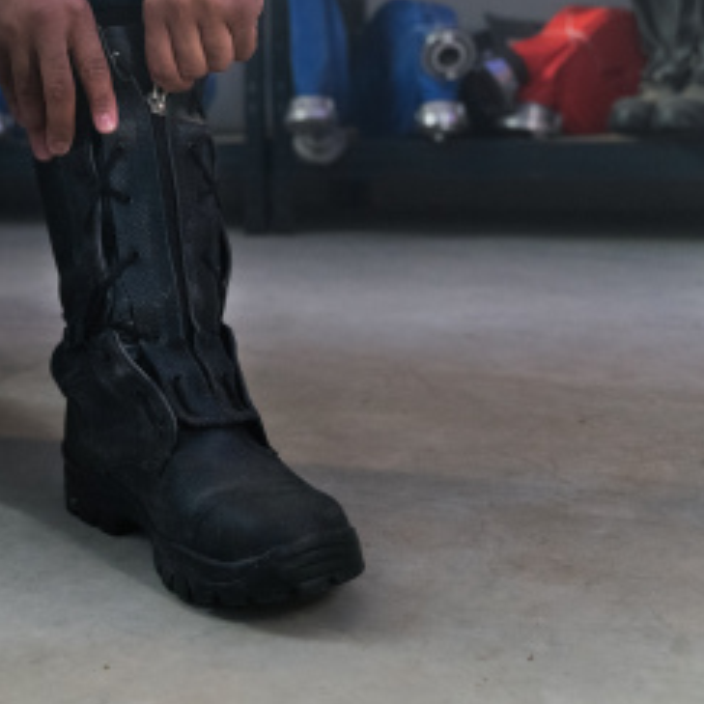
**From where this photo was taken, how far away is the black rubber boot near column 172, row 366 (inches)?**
37.2 in.

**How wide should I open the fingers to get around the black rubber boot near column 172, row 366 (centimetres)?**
9.9 cm.

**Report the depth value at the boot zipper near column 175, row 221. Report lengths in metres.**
0.957 m.

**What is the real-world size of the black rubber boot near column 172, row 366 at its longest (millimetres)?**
334 mm.

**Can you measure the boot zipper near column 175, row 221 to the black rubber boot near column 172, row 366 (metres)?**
0.083 m.

